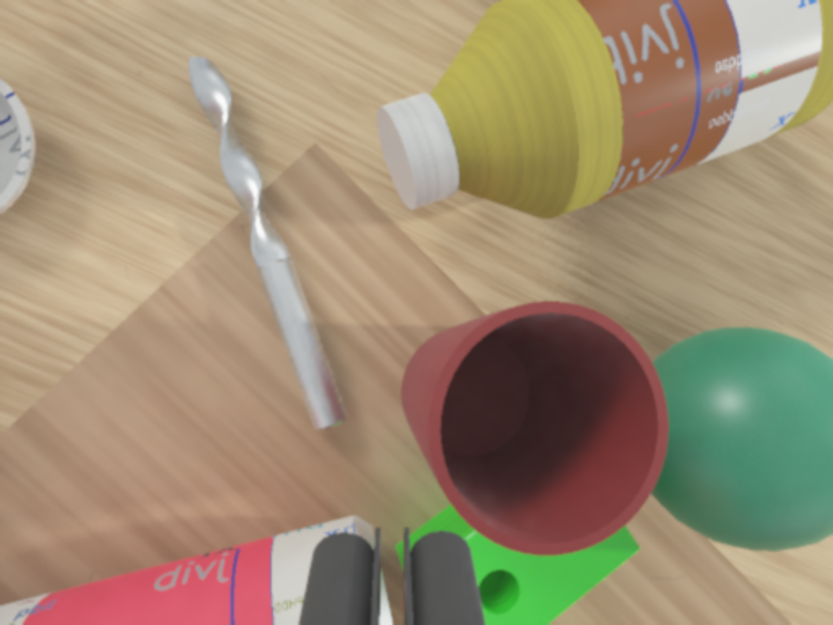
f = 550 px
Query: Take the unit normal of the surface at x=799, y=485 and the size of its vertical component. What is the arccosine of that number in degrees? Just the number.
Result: 23
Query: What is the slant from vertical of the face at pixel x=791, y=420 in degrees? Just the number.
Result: 67
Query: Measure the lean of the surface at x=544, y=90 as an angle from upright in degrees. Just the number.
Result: 54
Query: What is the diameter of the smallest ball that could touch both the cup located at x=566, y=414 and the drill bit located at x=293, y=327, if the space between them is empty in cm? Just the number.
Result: 1.8
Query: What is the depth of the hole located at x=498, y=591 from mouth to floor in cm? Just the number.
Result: 1.4
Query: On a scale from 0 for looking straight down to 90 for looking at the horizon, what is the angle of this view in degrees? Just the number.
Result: 9
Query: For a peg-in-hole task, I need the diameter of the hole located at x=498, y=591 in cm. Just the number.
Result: 1.3
